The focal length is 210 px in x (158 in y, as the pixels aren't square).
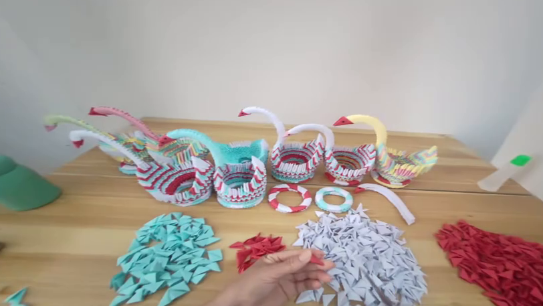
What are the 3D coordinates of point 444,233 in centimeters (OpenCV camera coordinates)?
(34.2, 21.0, 36.4)

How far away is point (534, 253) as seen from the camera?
0.30 metres

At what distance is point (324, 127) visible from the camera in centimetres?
41.4

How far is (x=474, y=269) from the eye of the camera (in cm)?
29.5

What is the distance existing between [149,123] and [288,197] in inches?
25.01

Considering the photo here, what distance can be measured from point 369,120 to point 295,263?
379mm

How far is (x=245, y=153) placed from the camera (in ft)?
1.84

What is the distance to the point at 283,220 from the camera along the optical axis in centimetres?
41.6

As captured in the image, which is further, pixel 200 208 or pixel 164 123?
pixel 164 123

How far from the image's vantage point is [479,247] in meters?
0.33

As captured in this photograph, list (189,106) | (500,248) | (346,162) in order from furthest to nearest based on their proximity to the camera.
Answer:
(189,106) → (346,162) → (500,248)

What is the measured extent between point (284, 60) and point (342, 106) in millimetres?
238

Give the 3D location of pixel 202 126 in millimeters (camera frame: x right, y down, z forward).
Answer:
(-248, -126, 820)

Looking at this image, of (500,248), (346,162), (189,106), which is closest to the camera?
(500,248)

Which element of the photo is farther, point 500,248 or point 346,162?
point 346,162

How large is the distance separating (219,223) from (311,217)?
0.598 ft

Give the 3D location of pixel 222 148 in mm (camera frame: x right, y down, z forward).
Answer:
(-119, -15, 553)

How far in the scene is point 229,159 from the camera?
21.76 inches

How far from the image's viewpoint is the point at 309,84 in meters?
0.63

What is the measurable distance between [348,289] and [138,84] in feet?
2.91

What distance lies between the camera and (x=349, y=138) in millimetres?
663

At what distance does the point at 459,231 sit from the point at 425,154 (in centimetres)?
22.8
